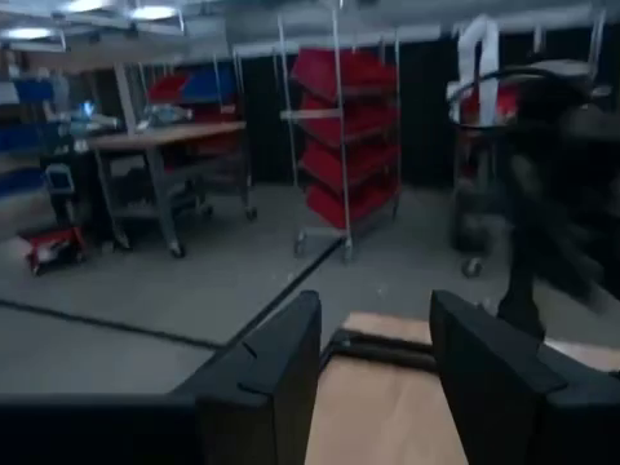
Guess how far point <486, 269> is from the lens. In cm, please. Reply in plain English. Measured from the camera, point <486, 269> is 273 centimeters away.
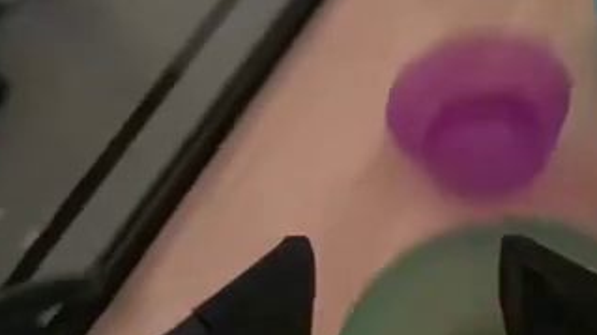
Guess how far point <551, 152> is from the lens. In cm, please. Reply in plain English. Measured from the camera, point <551, 152> is 39 centimeters away.
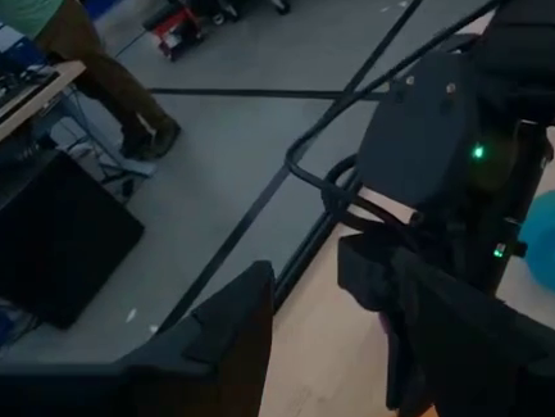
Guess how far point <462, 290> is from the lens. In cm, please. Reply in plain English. Measured from the camera, point <462, 290> is 8 centimeters away.
